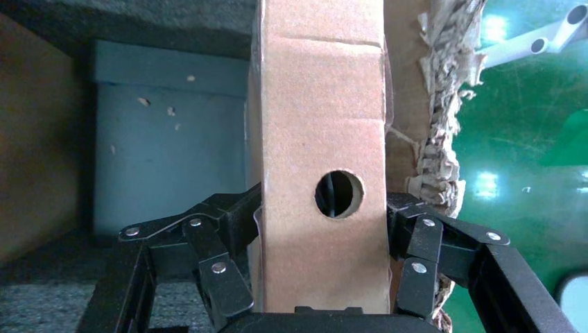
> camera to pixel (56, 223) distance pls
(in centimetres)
31.7 centimetres
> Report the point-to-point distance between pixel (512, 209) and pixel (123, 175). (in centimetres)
139.1 centimetres
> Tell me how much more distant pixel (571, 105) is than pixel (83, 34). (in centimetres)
92.5 centimetres
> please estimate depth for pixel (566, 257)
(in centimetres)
131.9 centimetres
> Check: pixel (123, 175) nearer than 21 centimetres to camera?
no
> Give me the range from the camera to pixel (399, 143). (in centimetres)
17.2 centimetres
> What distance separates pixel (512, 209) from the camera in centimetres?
121.4 centimetres
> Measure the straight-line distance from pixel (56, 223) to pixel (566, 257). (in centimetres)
178.8 centimetres
